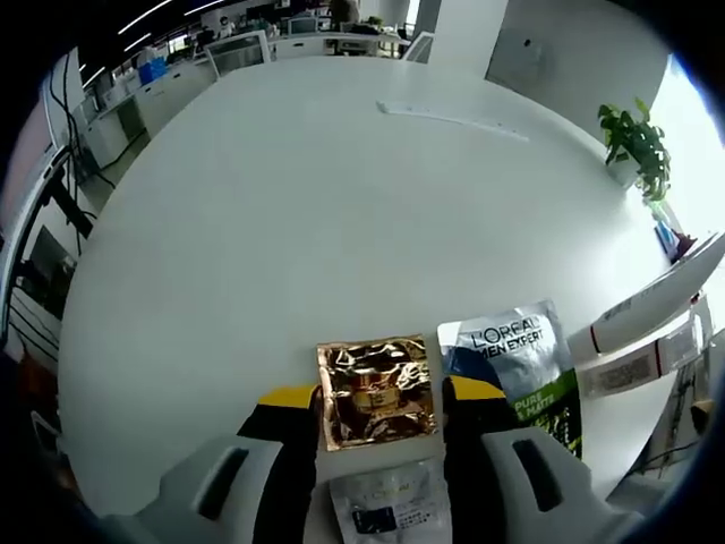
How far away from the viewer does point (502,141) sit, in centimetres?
30.9 centimetres
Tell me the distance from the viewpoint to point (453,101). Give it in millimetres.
387 millimetres
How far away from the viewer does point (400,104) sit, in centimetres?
32.9 centimetres
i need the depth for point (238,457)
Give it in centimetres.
4.7 centimetres
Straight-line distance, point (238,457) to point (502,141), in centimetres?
46.1 centimetres
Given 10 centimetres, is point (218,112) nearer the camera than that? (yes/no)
No
